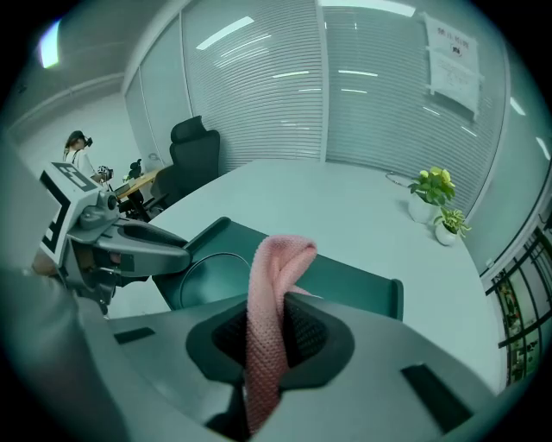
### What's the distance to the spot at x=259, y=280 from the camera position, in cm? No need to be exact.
The camera is 8 cm from the spot at x=259, y=280.

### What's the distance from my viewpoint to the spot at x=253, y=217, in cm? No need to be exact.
I'd estimate 31 cm.

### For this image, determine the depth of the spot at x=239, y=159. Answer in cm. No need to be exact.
Somewhere near 92 cm.

